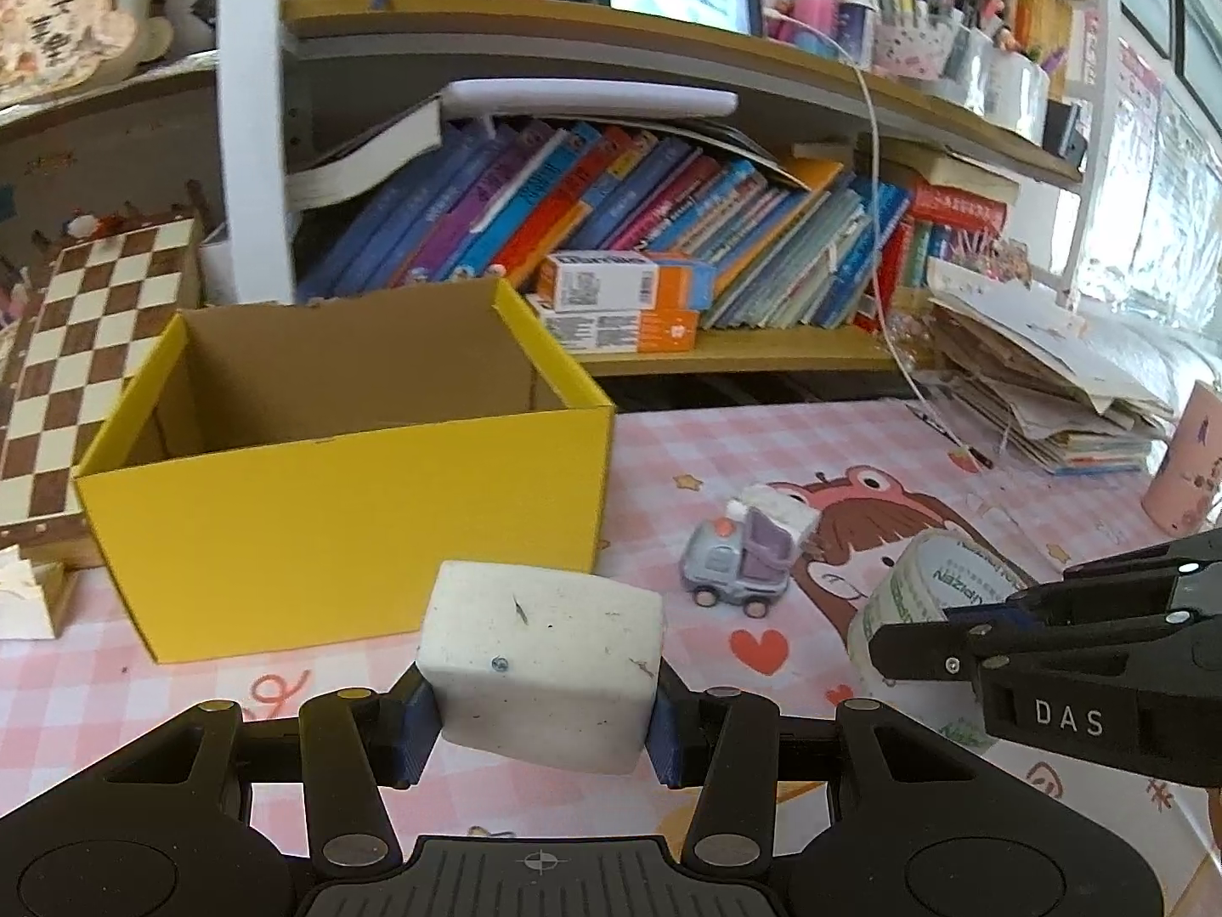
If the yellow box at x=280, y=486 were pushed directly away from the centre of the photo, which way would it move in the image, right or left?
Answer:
left
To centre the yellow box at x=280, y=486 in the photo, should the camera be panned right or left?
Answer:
left
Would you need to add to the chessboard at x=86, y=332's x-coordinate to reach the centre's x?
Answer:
yes
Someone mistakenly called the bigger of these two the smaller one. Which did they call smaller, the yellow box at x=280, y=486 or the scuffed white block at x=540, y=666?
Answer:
the yellow box
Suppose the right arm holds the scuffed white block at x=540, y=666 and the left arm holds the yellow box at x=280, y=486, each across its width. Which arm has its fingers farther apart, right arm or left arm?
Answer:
left arm
